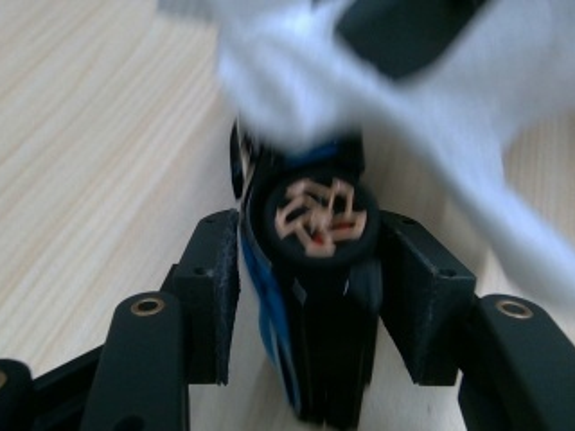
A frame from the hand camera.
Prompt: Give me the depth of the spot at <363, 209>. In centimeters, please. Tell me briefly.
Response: Relative to the camera, the spot at <363, 209> sits at a depth of 8.4 centimeters.

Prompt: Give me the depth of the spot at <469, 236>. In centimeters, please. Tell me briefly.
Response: Relative to the camera, the spot at <469, 236> sits at a depth of 14.4 centimeters.

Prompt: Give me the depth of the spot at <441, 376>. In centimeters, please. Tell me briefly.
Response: Relative to the camera, the spot at <441, 376> sits at a depth of 7.8 centimeters.

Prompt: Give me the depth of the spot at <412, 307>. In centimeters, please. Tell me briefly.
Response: Relative to the camera, the spot at <412, 307> sits at a depth of 8.0 centimeters.

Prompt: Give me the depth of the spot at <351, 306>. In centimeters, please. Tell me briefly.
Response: Relative to the camera, the spot at <351, 306> sits at a depth of 7.9 centimeters.

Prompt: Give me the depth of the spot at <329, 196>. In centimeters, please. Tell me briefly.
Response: Relative to the camera, the spot at <329, 196> sits at a depth of 8.5 centimeters.

